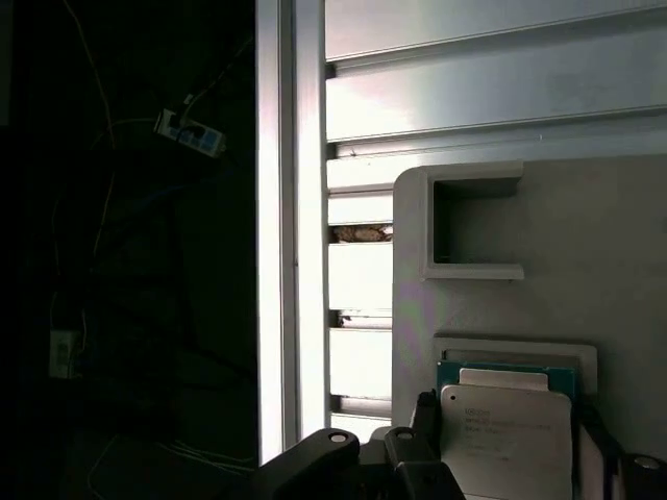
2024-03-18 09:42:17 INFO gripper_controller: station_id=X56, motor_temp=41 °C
Question: What depth would a depth sensor at the camera report for pixel (140, 243)? Answer in millimetres. Format: JSON
Answer: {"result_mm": 1172}

Question: Please report the distance between the lens and the cpu at (508, 443). Answer in millimetres. Format: JSON
Answer: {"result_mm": 146}

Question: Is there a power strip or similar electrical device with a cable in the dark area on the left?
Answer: Yes, a light-coloured electrical device with a cable is visible in the dark area on the left.

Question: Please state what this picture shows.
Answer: The picture shows a robotic gripper at a computer processor on a grey fixture, which rests on a slotted metal surface.

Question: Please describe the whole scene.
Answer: A grey fixture with a raised, open-sided frame sits on a brightly lit, slotted metal surface, and black gripper parts surround a square chip with a metal lid near the bottom. To the left of the metal edge, the area is very dark, with some cables and small light-coloured devices visible.

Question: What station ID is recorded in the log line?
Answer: The recorded station ID is X56.

Question: Between pixel (568, 310) and the cpu at (508, 443), how far is it? Answer in millimetres. Format: JSON
Answer: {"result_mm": 54}

Question: Quick check: how far is pixel (244, 157) from pixel (585, 303)? Answer in millimetres. Format: JSON
Answer: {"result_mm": 993}

